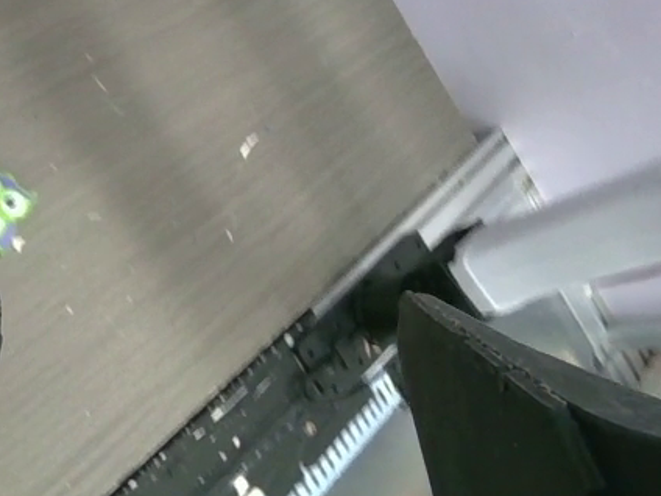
Q1. So is pixel (370, 209) further from the camera than 2000 mm, would you say?
A1. Nope

Q2. Give the depth of pixel (521, 198) relative to the camera. [millimeters] Digits only.
A2. 861

Q3. Kindly provide the distance between pixel (215, 197) and pixel (70, 24). [millimeters] Digits only.
A3. 194

Q4. Out of pixel (70, 24) and pixel (374, 289), which one is the farther away?
A4. pixel (374, 289)

Q5. Which is nearer to the camera, would you say: pixel (607, 69) or pixel (215, 197)?
A5. pixel (215, 197)

Q6. If I'm looking through this camera, how far away is pixel (16, 113) (millimeters)? Digits only.
A6. 491

Q7. Between pixel (521, 198) and pixel (16, 113), how far is it (millimeters)? Digits only.
A7. 600

